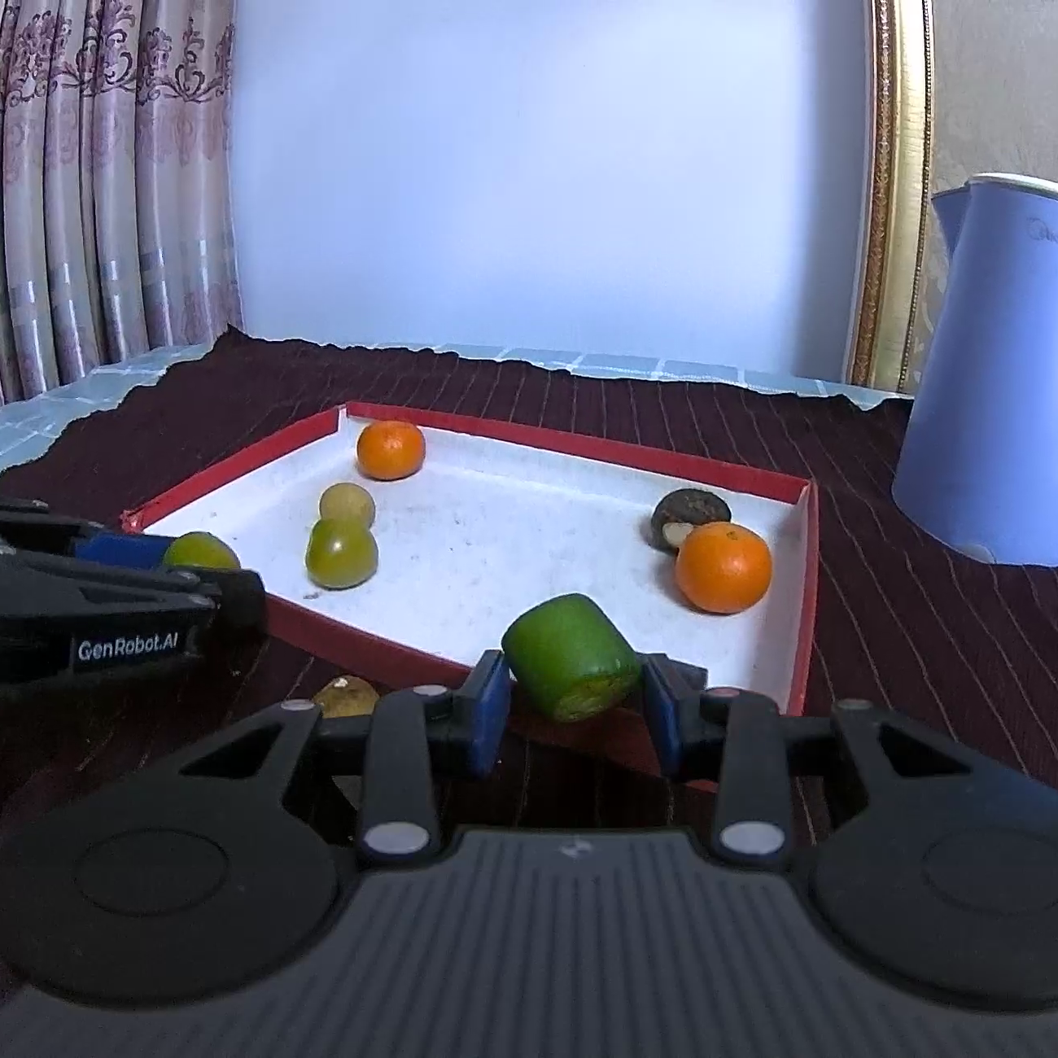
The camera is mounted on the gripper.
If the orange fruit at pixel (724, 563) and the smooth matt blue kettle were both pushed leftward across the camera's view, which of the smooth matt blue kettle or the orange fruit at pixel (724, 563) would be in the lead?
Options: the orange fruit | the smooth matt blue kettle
the orange fruit
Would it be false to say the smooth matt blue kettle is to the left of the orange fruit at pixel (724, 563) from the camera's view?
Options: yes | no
yes
